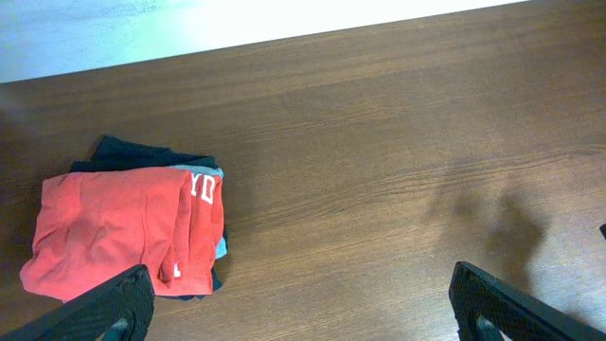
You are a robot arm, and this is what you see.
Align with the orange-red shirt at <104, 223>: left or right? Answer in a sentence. I'd say left.
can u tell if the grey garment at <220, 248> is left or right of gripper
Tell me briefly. Looks like left.
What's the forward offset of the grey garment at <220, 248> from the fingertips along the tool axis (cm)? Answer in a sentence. It's 29.8 cm.
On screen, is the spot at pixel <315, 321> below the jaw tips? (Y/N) Y.
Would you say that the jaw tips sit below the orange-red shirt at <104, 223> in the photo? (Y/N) Y.
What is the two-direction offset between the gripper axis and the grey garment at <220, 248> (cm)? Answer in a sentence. The sideways and vertical offset from the gripper's axis to the grey garment at <220, 248> is 12.8 cm to the left and 24.1 cm down.
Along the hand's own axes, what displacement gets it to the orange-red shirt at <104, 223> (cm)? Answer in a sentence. Shift 26.9 cm to the left, 17.3 cm down and 26.8 cm forward.
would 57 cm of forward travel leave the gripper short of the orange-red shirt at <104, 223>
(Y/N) N
